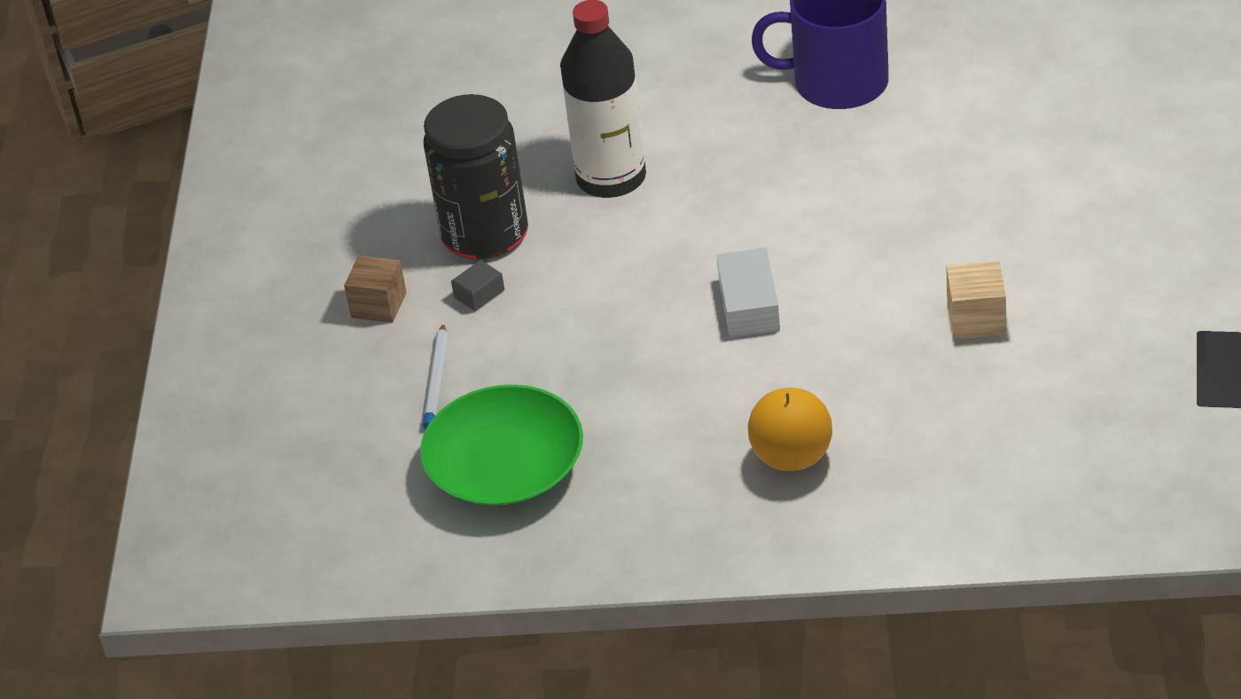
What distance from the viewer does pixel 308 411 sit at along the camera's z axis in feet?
7.780

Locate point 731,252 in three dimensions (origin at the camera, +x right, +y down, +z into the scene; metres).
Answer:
(0.094, -0.082, 2.418)

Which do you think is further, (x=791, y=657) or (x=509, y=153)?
(x=791, y=657)

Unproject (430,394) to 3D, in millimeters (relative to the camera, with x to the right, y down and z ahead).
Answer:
(-157, 37, 2359)

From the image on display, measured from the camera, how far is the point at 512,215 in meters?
2.461

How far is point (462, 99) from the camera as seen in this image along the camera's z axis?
2438 millimetres

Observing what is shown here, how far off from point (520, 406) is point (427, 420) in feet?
0.253

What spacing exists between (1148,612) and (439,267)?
1191 mm

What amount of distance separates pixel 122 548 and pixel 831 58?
76.6 cm

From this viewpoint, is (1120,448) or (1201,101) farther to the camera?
(1201,101)

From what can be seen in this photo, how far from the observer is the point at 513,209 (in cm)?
245.9

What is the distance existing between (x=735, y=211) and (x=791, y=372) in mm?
207

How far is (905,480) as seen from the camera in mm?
2254

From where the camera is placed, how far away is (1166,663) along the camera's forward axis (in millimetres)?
3257

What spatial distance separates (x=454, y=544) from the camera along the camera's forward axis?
7.382ft

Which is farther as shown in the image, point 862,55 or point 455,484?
point 862,55

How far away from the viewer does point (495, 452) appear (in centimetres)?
231.1

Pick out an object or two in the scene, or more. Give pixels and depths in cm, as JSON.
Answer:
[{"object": "jar", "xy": [475, 176], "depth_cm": 241.2}, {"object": "block", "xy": [478, 285], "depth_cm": 242.9}]
